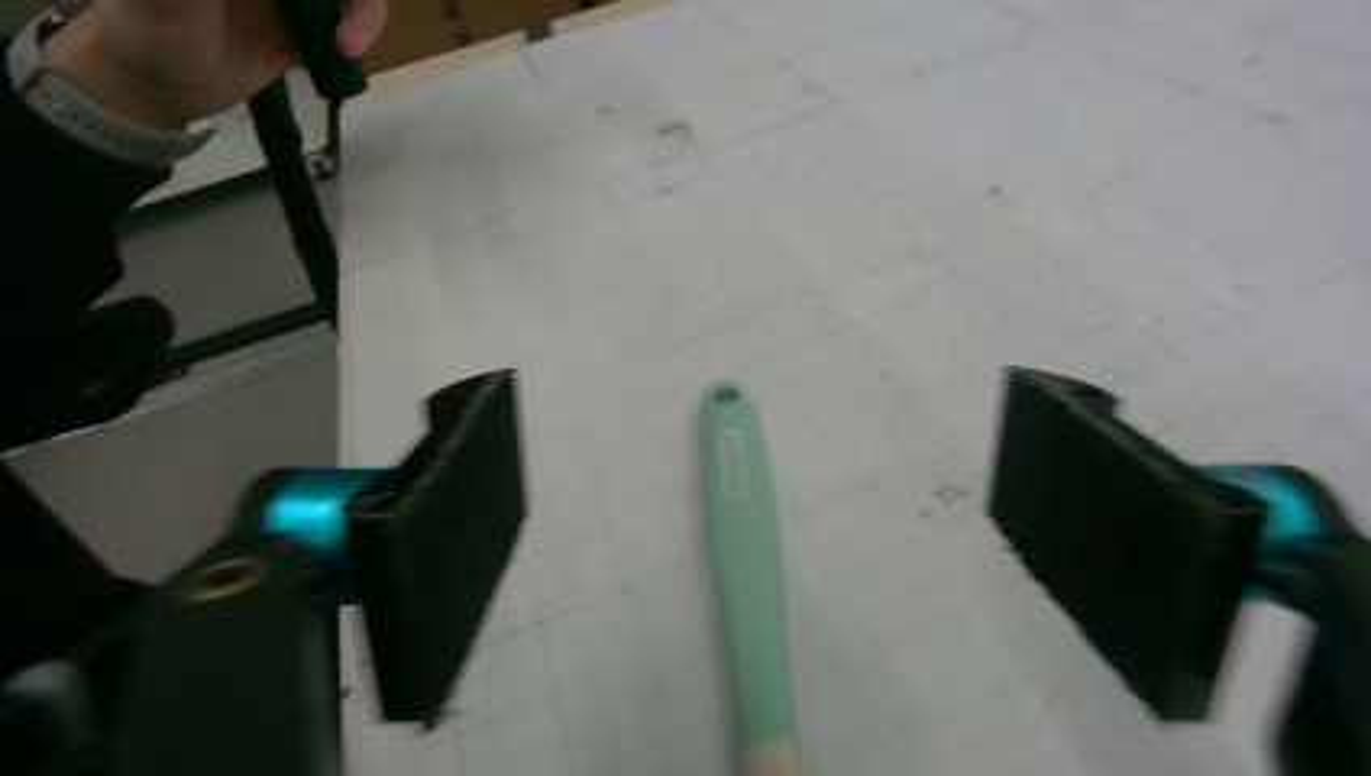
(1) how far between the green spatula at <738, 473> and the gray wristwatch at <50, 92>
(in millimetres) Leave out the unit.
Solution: 316
